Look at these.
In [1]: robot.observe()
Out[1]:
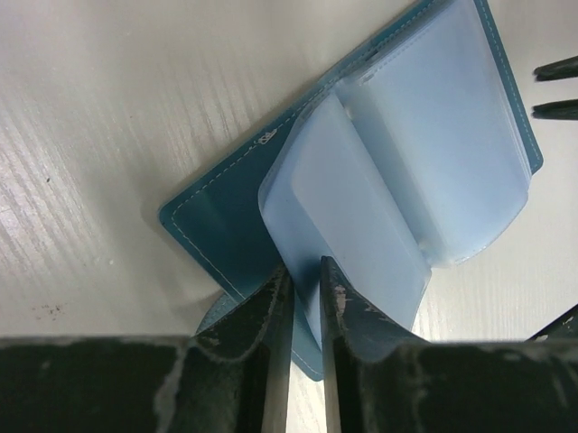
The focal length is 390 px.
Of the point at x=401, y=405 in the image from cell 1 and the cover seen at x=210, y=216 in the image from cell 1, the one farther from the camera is the cover seen at x=210, y=216 in the image from cell 1.
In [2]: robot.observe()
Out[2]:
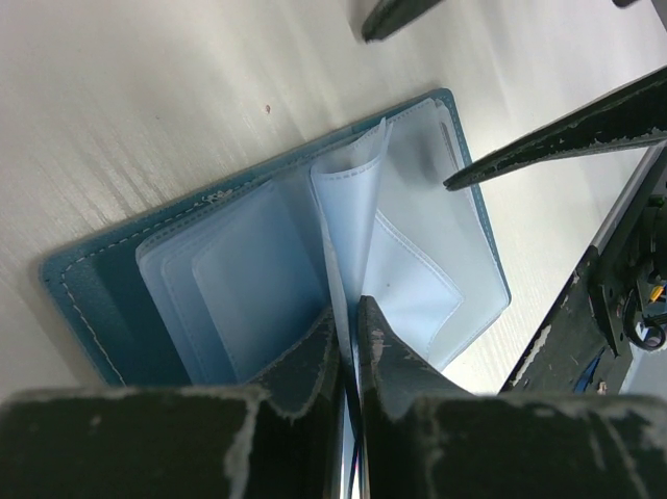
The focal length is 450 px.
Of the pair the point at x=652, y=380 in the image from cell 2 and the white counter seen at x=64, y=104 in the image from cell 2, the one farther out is the point at x=652, y=380 in the image from cell 2.
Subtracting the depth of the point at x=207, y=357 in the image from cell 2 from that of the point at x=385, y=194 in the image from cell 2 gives four centimetres.
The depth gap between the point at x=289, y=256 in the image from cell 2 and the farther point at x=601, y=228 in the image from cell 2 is sixteen centimetres.
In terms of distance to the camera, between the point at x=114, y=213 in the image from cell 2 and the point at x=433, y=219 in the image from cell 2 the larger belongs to the point at x=433, y=219 in the image from cell 2.
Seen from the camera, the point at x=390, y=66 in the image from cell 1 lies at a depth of thirteen centimetres.
